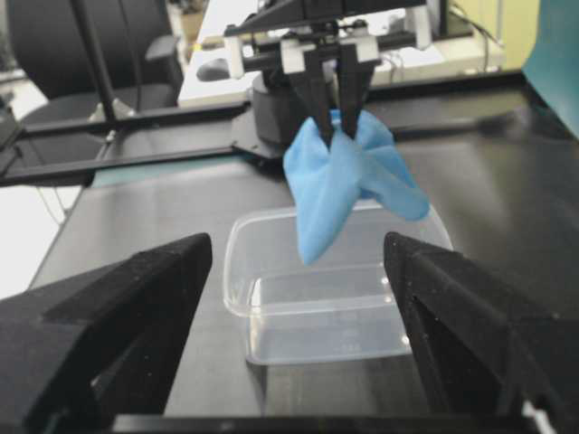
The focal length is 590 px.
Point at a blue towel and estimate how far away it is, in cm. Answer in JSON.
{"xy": [365, 167], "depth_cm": 38.3}
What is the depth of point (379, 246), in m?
0.571
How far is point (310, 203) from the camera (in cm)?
40.0
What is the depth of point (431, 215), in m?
0.512
